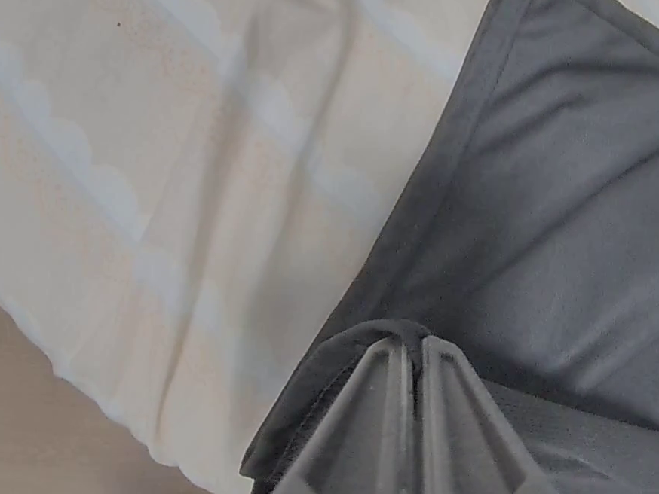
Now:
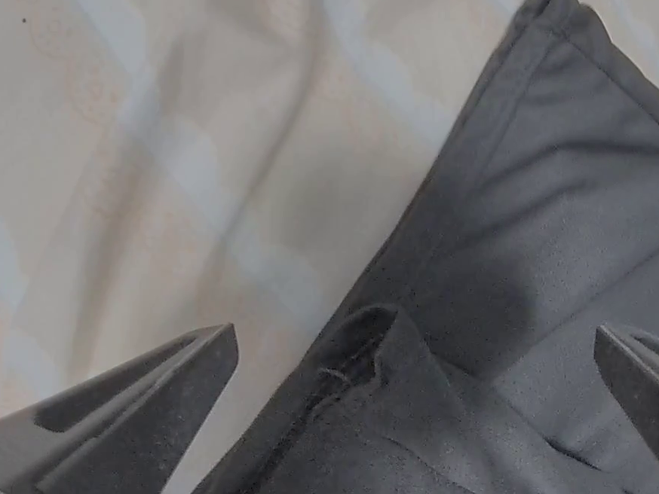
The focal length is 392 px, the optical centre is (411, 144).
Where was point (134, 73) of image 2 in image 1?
[215, 50]
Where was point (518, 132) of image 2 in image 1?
[517, 61]
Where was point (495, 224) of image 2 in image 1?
[507, 133]
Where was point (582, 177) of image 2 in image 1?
[577, 92]
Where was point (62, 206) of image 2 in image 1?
[171, 154]
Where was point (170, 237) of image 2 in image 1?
[260, 162]
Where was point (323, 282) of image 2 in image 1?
[379, 187]
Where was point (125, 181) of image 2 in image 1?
[225, 121]
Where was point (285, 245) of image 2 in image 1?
[346, 162]
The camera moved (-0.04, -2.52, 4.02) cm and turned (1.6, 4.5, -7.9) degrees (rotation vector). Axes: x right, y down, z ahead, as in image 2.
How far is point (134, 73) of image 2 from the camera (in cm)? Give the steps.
Match in image 1: (215, 50)
Lens distortion: too large to triangulate
Depth by eye ≈ 11.0 cm
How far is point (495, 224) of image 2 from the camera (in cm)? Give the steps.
Match in image 1: (507, 133)
Lens distortion: small
Corrected for the turn = (507, 133) rotated by (-1.6, -4.5, 7.9) degrees = (475, 155)
Parallax in y = 155 - 224 = -69 px
Pixels from centre = 155 - 144 = 11 px
Depth = (focal length × move down - pixels from centre × move ahead) / parallax = (392 × (-2.52) - 11 × 4.02) / (-69) = (-987.84 - 44.22) / (-69) = -1032.06 / (-69) = 15.0 cm
